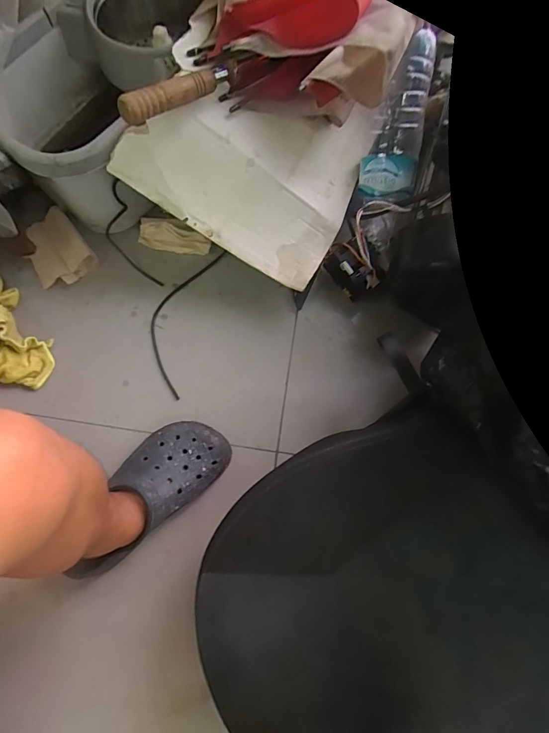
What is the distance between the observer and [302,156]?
0.67 m

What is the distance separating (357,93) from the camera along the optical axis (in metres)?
0.60

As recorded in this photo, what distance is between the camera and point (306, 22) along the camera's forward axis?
626mm

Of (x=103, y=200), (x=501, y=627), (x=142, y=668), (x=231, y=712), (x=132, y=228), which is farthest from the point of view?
(x=132, y=228)

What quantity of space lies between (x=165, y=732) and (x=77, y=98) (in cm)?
104.6

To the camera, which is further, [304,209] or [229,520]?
[304,209]

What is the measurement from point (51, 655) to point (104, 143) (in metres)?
0.72

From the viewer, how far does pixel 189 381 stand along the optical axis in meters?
0.68

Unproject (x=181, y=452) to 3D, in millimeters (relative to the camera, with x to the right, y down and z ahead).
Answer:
(-139, 128, 599)

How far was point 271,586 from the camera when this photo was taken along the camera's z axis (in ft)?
1.48

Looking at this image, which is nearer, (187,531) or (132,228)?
(187,531)

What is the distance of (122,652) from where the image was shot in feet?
1.85

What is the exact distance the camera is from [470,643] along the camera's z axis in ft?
1.47

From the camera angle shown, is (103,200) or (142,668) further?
(103,200)

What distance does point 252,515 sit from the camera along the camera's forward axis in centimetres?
47.0

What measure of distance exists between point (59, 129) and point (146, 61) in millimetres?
214

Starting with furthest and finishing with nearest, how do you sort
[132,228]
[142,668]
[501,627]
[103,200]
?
[132,228], [103,200], [142,668], [501,627]

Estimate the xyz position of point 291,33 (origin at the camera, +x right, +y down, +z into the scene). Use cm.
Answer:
(2.6, -51.7, 62.1)

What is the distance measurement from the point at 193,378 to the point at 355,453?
316 millimetres

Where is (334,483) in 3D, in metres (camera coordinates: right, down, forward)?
(0.072, 0.140, 0.479)

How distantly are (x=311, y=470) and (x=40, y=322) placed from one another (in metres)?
0.55

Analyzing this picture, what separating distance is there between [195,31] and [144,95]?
20.8cm

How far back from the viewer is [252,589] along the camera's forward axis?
451mm
